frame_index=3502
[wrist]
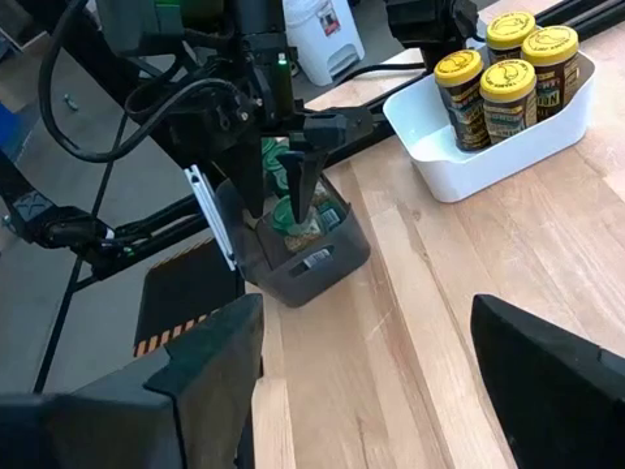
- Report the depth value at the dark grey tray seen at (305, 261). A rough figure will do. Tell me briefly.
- Roughly 17 inches.
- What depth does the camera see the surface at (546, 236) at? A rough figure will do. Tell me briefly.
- 16 inches or so.
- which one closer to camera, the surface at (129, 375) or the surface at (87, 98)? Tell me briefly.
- It looks like the surface at (129, 375) is nearer.
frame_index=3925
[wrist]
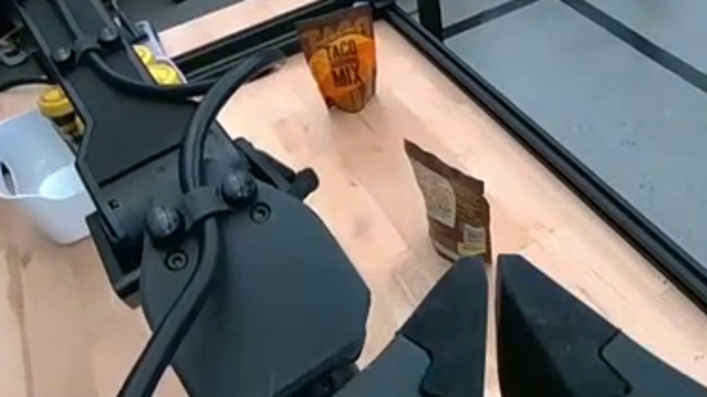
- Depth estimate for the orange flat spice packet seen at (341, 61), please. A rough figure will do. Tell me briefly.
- Maybe 26 inches.
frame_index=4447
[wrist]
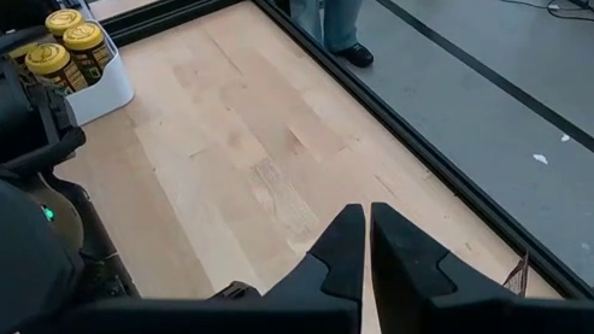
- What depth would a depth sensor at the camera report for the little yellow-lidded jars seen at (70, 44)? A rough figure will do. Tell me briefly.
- Approximately 21 inches.
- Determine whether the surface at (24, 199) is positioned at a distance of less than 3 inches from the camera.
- No.
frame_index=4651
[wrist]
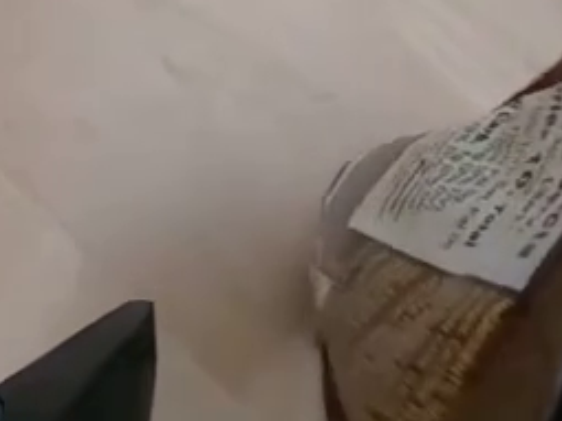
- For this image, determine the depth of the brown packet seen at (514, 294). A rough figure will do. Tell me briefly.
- Close to 3 inches.
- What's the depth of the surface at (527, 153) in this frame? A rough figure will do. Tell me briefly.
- It's roughly 4 inches from the lens.
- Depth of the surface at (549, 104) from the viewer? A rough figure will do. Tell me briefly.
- It's about 4 inches away.
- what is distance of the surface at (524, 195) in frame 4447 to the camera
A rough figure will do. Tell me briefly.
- Around 55 inches.
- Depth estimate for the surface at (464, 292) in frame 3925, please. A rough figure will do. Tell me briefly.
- 3 inches or so.
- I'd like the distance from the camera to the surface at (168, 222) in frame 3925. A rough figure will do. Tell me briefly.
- Roughly 7 inches.
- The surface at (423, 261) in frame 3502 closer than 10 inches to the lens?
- No.
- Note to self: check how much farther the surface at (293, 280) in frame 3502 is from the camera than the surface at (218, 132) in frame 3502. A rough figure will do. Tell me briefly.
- Estimated 6 inches.
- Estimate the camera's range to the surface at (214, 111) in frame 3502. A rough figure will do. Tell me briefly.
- Close to 11 inches.
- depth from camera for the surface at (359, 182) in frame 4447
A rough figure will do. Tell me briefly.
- The surface at (359, 182) in frame 4447 sits about 20 inches away.
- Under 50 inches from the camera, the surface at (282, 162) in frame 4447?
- Yes.
